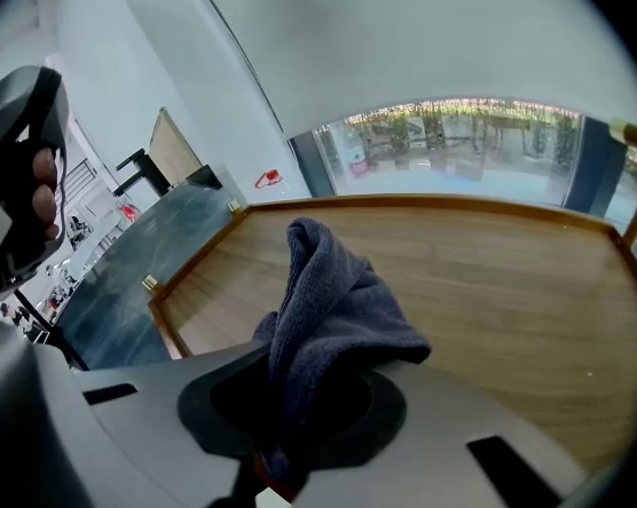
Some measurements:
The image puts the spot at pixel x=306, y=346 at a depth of 3 in.
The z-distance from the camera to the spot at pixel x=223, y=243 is 12 in.
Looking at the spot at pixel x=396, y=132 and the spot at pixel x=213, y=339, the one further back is the spot at pixel x=396, y=132.
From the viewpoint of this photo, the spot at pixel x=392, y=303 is 4 in away.
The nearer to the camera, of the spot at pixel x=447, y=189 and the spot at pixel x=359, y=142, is the spot at pixel x=447, y=189.
